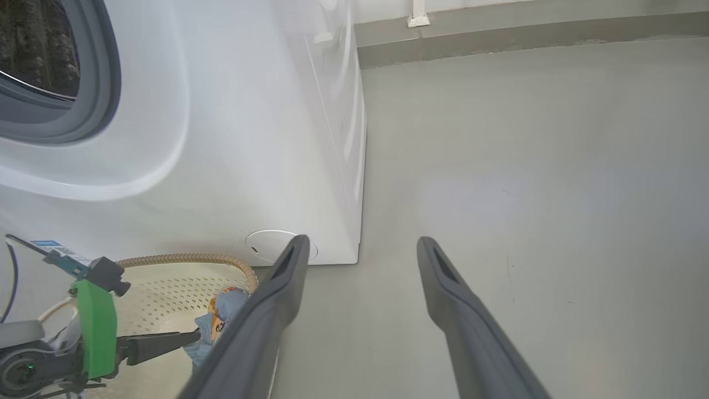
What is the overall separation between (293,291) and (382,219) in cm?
41.9

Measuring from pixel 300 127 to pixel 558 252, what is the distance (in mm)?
409

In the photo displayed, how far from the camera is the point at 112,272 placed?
253 millimetres

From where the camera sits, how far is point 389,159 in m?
0.589

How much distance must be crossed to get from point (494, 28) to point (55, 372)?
1059mm

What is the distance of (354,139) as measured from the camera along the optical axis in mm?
461

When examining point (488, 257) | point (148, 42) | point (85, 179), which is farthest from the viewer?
point (488, 257)

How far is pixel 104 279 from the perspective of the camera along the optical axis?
24.6 cm

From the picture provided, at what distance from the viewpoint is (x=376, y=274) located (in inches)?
16.90

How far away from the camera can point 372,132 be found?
2.165ft

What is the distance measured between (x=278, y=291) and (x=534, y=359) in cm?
38.3

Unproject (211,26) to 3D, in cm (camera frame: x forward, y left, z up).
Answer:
(17.3, 8.9, 11.1)

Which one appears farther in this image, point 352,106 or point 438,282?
point 352,106

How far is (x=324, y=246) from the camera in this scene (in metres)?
0.382

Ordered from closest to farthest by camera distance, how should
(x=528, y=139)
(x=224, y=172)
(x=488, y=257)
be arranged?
(x=224, y=172), (x=488, y=257), (x=528, y=139)

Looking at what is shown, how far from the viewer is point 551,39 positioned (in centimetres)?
76.8

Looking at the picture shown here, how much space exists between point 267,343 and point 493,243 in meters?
0.435

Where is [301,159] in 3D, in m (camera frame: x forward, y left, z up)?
(0.257, 0.047, 0.036)

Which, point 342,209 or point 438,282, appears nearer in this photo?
point 438,282

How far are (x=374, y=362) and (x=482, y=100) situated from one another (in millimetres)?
623

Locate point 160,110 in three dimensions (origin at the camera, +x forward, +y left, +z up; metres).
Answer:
(0.244, 0.171, 0.079)

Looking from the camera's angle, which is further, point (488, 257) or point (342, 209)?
point (488, 257)

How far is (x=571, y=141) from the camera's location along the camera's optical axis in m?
0.531
